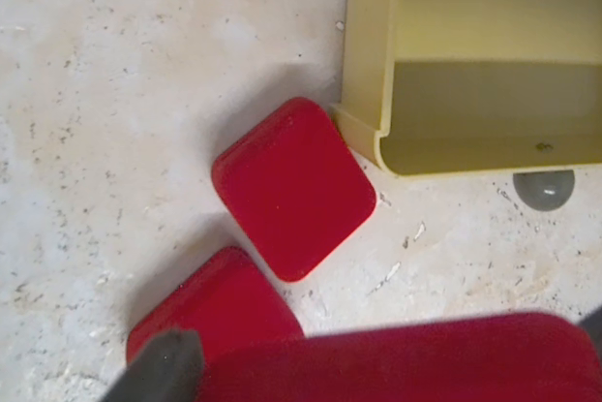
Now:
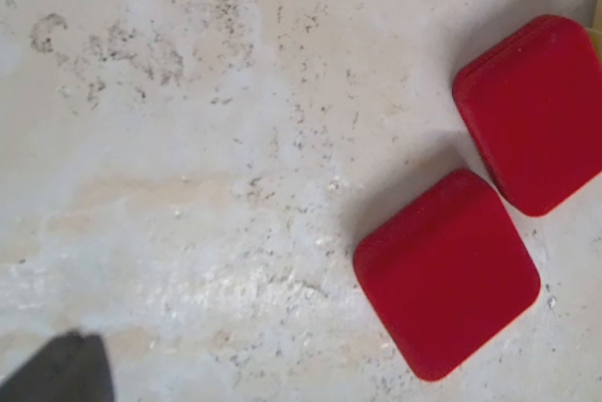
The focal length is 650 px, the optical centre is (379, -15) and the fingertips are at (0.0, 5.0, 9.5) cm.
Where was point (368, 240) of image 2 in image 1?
[140, 325]
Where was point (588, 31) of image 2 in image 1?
[330, 109]
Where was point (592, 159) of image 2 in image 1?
[343, 222]
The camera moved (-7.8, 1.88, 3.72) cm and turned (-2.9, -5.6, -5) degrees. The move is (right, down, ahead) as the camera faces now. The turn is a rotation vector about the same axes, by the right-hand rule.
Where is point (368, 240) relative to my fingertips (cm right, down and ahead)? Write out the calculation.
Same point in image 1: (140, 325)
Lens distortion: small
With the camera's turn undone = (140, 325) rotated by (2.9, 5.6, 5) degrees = (189, 256)
Parallax in x = 189 - 368 = -179 px
Pixels from centre = 189 - 379 = -190 px
Depth = (focal length × move right - pixels from centre × move ahead) / parallax = (650 × (-7.8) - (-190) × 3.72) / (-179) = (-5070 - (-706.8)) / (-179) = -4363.2 / (-179) = 24.4 cm
Right of the camera ≈ -0.5 cm
Down from the camera ≈ 8.9 cm
Offset = (right, down, depth) - fingertips = (-0.5, 8.9, 24.4) - (0.0, 5.0, 9.5) = (-0.5, 3.9, 14.9) cm
Between the fingers? no
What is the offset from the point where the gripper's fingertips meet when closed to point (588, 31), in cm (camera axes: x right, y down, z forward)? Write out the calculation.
Same point in image 1: (330, 109)
Lens distortion: small
With the camera's turn undone = (330, 109) rotated by (2.9, 5.6, 5) degrees = (385, 73)
Parallax in x = 385 - 588 = -203 px
Pixels from centre = 385 - 379 = 6 px
Depth = (focal length × move right - pixels from centre × move ahead) / parallax = (650 × (-7.8) - 6 × 3.72) / (-203) = (-5070 - 22.32) / (-203) = -5092.32 / (-203) = 25.1 cm
Right of the camera ≈ 8.0 cm
Down from the camera ≈ 1.6 cm
Offset = (right, down, depth) - fingertips = (8.0, 1.6, 25.1) - (0.0, 5.0, 9.5) = (8.0, -3.4, 15.6) cm
Between the fingers? no
